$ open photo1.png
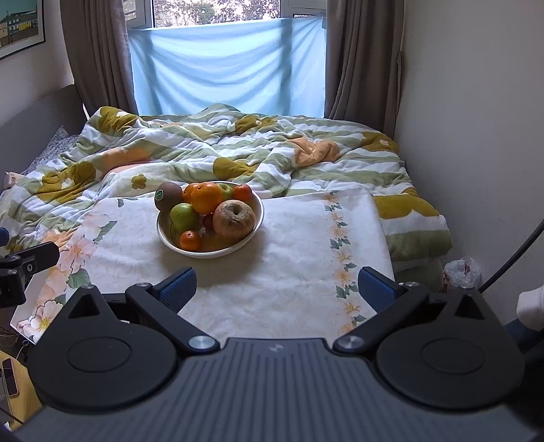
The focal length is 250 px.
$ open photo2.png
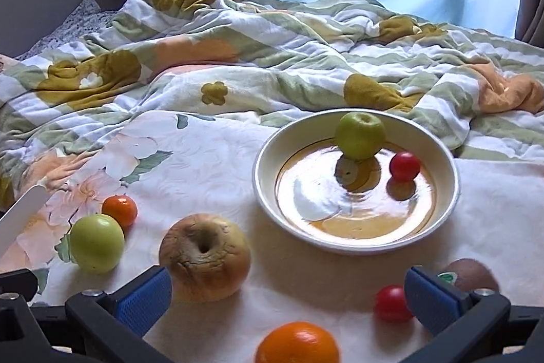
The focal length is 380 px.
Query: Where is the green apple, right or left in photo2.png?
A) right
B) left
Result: A
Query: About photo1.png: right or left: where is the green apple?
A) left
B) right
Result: A
